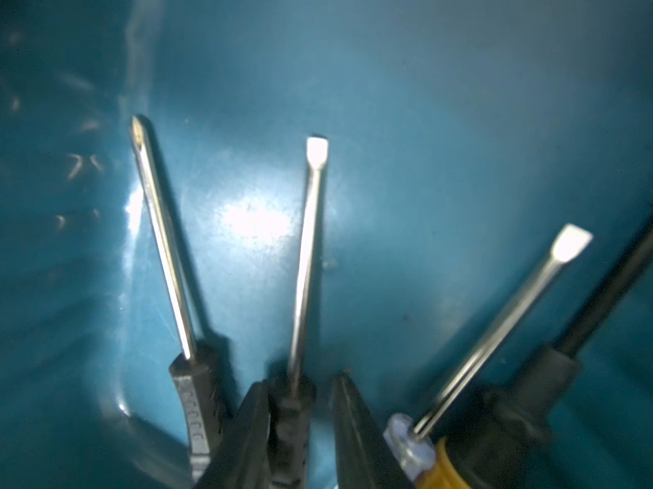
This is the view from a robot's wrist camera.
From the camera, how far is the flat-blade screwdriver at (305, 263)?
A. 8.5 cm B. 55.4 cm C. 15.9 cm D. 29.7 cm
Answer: A. 8.5 cm
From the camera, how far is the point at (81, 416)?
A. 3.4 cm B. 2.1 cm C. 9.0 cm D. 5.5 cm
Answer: C. 9.0 cm
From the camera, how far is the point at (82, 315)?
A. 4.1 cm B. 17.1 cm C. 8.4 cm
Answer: C. 8.4 cm
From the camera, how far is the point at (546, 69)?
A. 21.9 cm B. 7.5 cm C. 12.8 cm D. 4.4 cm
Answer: B. 7.5 cm
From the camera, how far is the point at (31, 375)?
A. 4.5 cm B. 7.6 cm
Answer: B. 7.6 cm
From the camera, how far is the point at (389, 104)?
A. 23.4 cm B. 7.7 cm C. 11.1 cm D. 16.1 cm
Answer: B. 7.7 cm
